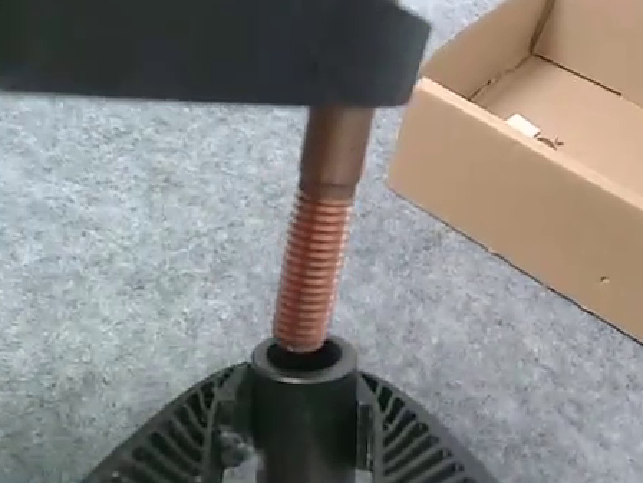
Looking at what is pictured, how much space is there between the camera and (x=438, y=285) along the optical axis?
303 millimetres

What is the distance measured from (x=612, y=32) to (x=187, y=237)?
28.7 cm

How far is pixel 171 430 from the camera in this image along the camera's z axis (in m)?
0.105

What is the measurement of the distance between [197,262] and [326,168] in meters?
0.190

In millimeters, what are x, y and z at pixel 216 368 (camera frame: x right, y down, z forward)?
(-42, 51, 260)

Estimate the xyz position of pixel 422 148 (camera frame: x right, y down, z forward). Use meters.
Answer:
(0.048, -0.044, 0.312)

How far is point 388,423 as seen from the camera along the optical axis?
0.110 meters

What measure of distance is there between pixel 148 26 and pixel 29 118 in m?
0.304

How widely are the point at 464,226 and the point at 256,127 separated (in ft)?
0.400

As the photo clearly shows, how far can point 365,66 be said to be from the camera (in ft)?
0.298

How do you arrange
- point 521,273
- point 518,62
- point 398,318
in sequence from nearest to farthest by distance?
1. point 398,318
2. point 521,273
3. point 518,62

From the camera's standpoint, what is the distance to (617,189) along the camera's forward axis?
0.876ft

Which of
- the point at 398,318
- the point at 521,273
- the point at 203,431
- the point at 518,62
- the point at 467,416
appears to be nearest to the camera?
the point at 203,431

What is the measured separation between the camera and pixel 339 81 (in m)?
0.088

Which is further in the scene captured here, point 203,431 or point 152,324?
point 152,324

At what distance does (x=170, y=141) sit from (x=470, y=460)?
0.271m

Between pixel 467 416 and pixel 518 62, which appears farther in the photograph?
pixel 518 62

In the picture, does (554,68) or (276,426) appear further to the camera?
(554,68)

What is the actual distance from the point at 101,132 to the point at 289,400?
25.8 cm

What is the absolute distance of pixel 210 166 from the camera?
32.9cm

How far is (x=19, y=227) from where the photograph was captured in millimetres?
289

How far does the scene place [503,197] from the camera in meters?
0.300

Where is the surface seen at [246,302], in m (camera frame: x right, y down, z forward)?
(-0.033, 0.027, 0.282)
